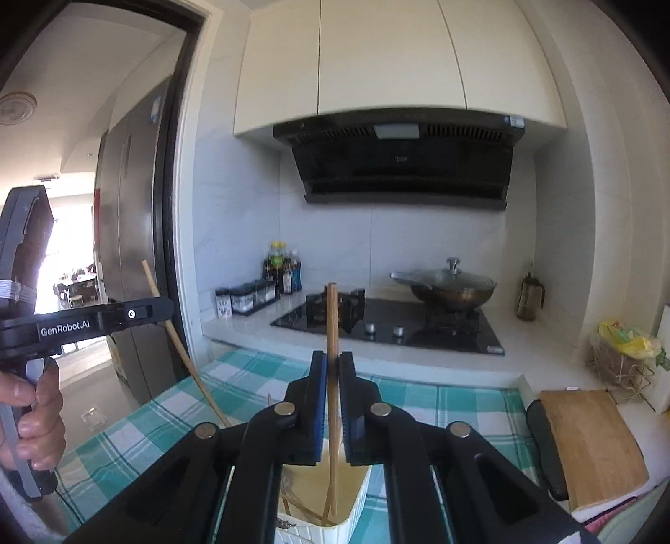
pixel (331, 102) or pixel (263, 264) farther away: pixel (263, 264)
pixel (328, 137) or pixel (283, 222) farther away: pixel (283, 222)
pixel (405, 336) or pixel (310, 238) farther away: pixel (310, 238)
